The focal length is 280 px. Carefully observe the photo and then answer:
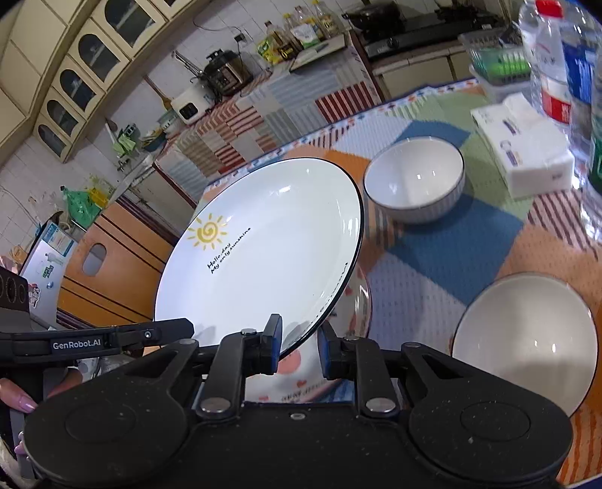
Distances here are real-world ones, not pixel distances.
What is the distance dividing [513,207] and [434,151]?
0.370 feet

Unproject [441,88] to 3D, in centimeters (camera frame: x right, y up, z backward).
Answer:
(27.9, 33.4, -41.6)

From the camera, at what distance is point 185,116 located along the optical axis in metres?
1.420

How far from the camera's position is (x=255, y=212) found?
0.235 m

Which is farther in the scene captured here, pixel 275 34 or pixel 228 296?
pixel 275 34

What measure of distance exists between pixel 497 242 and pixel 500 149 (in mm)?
103

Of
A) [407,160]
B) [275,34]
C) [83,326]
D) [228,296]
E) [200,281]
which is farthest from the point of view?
[275,34]

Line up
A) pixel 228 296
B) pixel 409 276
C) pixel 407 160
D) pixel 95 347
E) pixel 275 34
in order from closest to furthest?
pixel 95 347, pixel 228 296, pixel 409 276, pixel 407 160, pixel 275 34

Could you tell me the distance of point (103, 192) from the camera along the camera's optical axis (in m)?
2.065

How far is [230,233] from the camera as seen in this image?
0.242 m

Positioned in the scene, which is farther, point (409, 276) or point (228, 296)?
point (409, 276)

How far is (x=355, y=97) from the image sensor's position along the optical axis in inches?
43.13

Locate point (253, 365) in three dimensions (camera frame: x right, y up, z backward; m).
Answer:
(-0.016, -0.037, -0.096)

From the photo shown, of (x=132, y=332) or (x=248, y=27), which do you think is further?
(x=248, y=27)

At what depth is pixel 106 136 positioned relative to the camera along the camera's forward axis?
1.813 meters

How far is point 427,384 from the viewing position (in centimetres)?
6.2

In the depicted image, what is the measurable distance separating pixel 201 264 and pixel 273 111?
1.208 metres

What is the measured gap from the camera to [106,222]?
2.118 feet

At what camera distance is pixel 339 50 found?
0.911 m

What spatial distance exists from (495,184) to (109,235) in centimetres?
84.7

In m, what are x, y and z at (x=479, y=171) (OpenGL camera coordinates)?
(0.227, 0.113, -0.286)

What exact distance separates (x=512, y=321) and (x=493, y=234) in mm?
108

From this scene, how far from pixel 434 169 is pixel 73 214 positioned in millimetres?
2603
